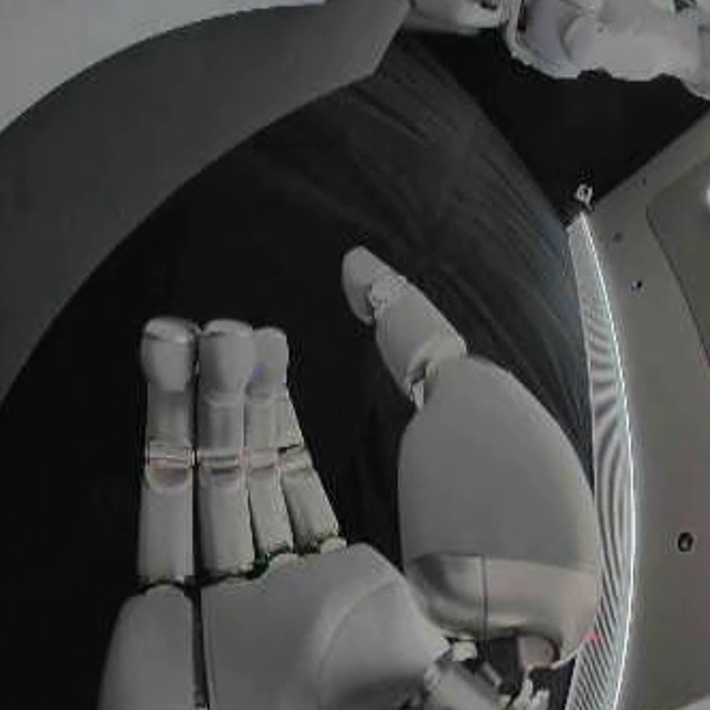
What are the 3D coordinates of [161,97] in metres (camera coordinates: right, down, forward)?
(-0.167, -0.186, 0.183)

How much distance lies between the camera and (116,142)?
16.6 centimetres

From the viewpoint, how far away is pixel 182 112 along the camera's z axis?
22.1 centimetres

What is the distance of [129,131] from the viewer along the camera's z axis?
172 mm

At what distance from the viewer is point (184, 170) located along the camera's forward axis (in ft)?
0.932

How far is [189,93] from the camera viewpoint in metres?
0.211

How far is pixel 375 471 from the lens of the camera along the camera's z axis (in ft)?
1.954

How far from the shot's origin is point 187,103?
21.9 centimetres

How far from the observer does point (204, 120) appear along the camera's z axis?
0.260 metres

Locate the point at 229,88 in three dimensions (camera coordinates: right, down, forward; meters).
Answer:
(-0.141, -0.249, 0.264)

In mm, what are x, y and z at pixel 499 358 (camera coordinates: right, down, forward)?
(533, 3, 991)

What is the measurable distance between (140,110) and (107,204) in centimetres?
7.5

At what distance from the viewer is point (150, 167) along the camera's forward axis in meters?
0.226
